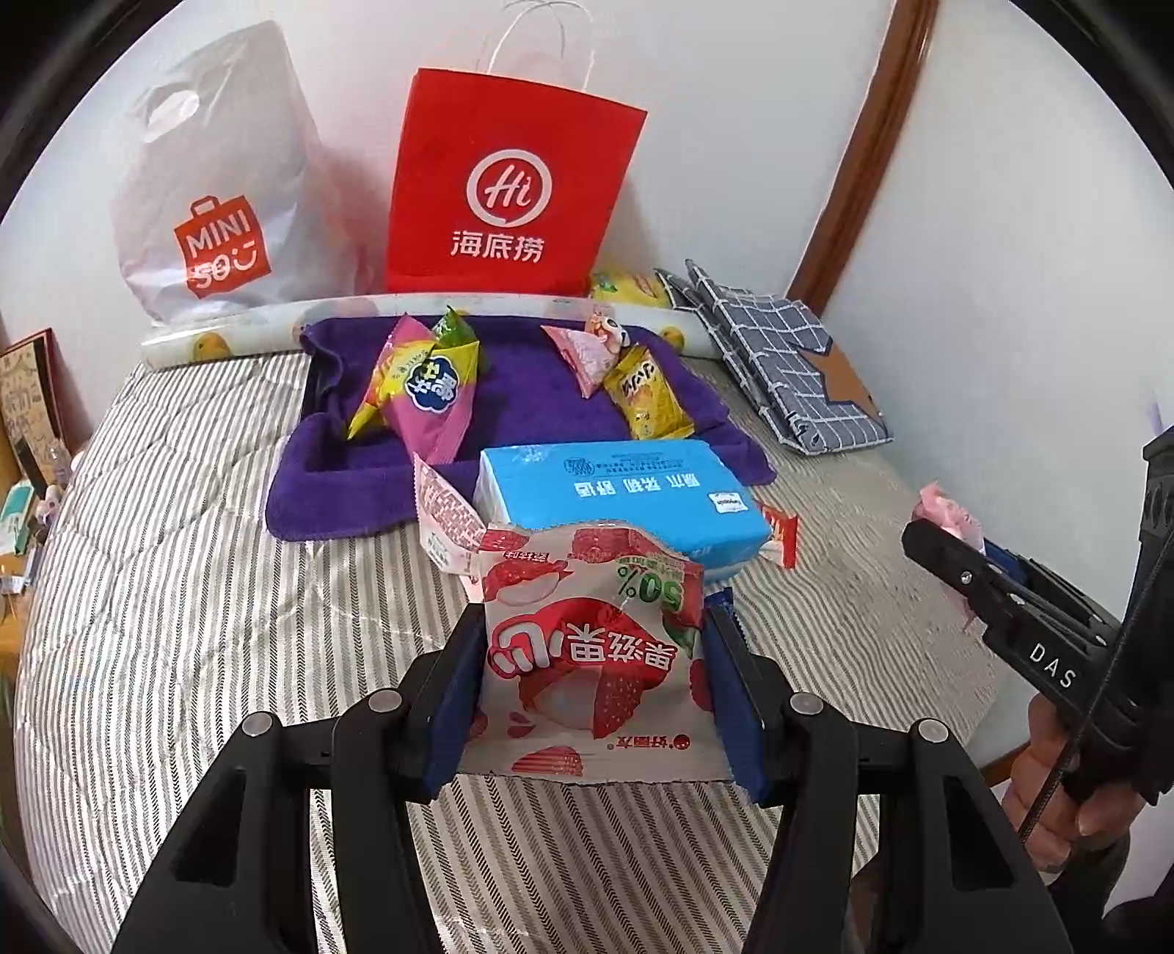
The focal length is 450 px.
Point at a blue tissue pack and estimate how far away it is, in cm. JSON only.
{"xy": [617, 492], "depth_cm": 23.3}
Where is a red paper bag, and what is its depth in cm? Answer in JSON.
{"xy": [506, 183], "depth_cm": 35.3}
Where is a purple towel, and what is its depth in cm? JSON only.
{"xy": [514, 411], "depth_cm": 35.3}
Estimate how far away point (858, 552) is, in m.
0.360
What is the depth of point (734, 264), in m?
0.655
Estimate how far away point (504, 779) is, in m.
0.170
